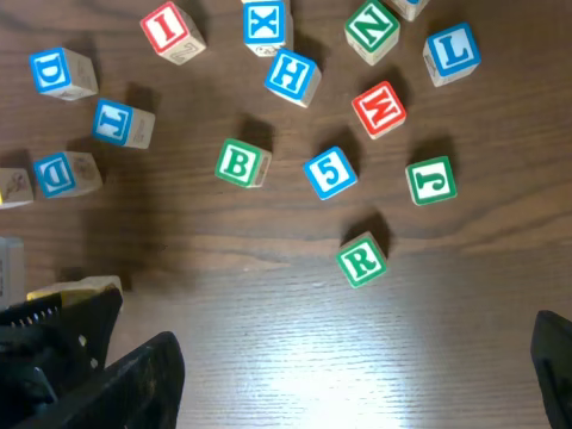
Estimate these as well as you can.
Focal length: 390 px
Measured at the fingertips, my distance to the blue block @ (330, 173) is 20.1 cm.
Lining my fingers up with the green block @ (362, 262) takes a sideways move of 1.3 cm right.
The separation between the fingertips and the green-lettered cube @ (243, 160) measures 22.3 cm.
In the pointing direction, the distance still to close between the jaws and the green block @ (362, 262) is 17.6 cm.
